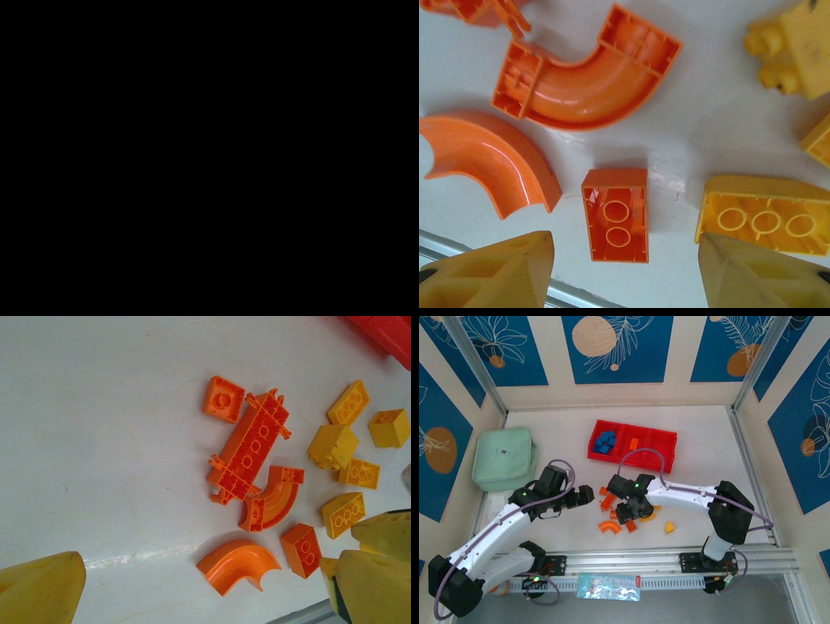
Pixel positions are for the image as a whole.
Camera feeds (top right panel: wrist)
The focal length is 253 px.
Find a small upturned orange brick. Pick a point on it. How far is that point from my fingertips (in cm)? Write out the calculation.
Where the fingertips would meet: at (626, 244), depth ≈ 9.4 cm
Small upturned orange brick: at (614, 215), depth ≈ 12.9 cm
Forward = object depth - fingertip depth = 12.9 - 9.4 = 3.5 cm
Right of the fingertips ≈ -0.6 cm
Down from the fingertips ≈ -0.2 cm
Distance = sqrt(forward^2 + right^2 + down^2) = sqrt(3.5^2 + (-0.6)^2 + (-0.2)^2) = 3.6 cm
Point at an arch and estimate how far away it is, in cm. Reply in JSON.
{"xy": [489, 160], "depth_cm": 13.4}
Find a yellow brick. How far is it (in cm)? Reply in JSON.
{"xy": [766, 215], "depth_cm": 12.0}
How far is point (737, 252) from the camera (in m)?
0.074
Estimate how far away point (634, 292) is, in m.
0.176
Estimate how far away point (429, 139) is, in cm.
13.3
